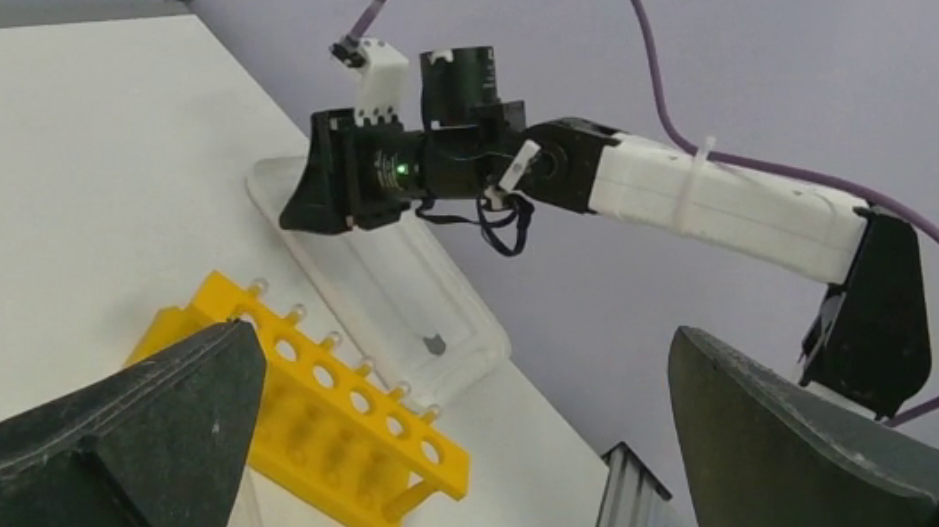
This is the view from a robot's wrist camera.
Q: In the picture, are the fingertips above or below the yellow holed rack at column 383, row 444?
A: Above.
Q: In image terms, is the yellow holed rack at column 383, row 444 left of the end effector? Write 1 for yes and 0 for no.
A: 1
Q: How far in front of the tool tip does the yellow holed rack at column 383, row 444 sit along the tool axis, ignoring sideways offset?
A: 145 mm.
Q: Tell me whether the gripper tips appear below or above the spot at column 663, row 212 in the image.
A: Below.
